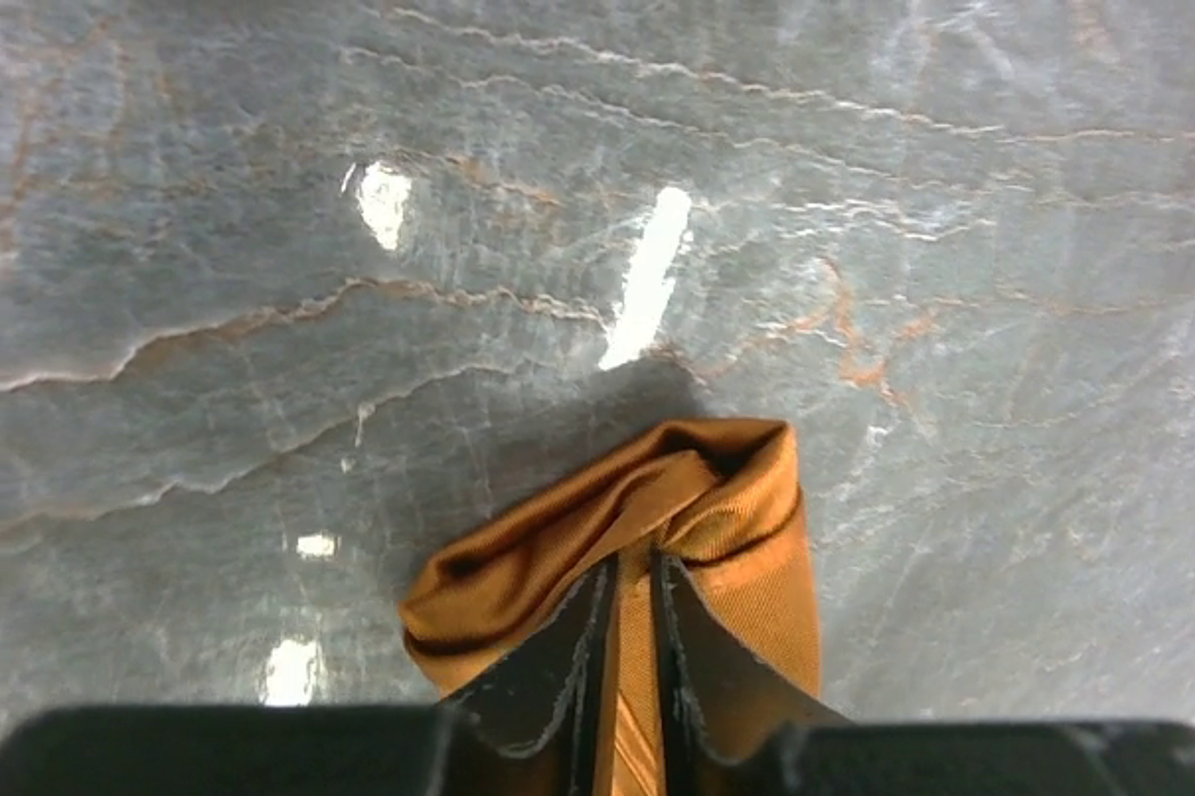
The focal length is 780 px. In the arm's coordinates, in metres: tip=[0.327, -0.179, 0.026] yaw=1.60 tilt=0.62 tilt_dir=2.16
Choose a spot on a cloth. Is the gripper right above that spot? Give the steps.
Cloth: at (706, 492)
Going straight down, the gripper lands at: (619, 560)
Offset right in the image: about 0.020 m
Offset up in the image: about 0.008 m
Image right, in the arm's axes = (cos(yaw), sin(yaw)) = (cos(1.60), sin(1.60)) = (-0.029, 1.000)
Image up, in the arm's axes = (-sin(yaw), cos(yaw)) = (-1.000, -0.029)
Move = offset right * image right + offset up * image up = 0.020 * (-0.029, 1.000) + 0.008 * (-1.000, -0.029) = (-0.009, 0.020) m
Goal = tip + move = (0.327, -0.179) + (-0.009, 0.020) = (0.318, -0.159) m
Distance to move = sqrt((-0.009)^2 + 0.020^2) = 0.022 m
Lined up (within 0.02 m)? 0.022 >= 0.02, so no
